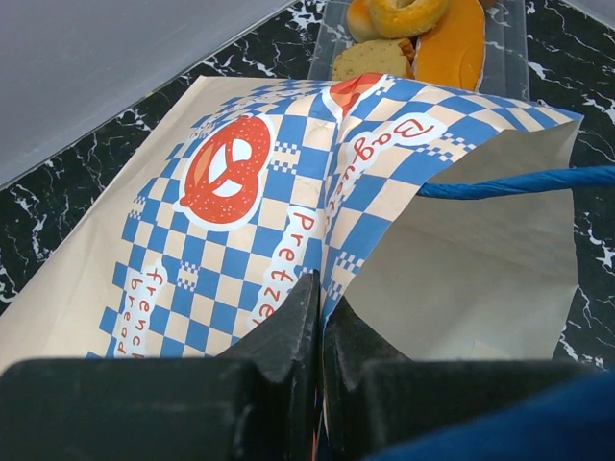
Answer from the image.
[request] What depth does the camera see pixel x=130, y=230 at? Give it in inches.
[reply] 7.8 inches
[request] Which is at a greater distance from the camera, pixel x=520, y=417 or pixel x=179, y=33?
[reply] pixel x=179, y=33
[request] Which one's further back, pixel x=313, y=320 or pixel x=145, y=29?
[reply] pixel x=145, y=29
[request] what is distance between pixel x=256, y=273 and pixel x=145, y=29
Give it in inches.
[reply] 18.0 inches
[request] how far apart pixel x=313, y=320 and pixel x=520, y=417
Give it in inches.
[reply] 3.0 inches
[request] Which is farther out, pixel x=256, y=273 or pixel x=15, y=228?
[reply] pixel x=15, y=228
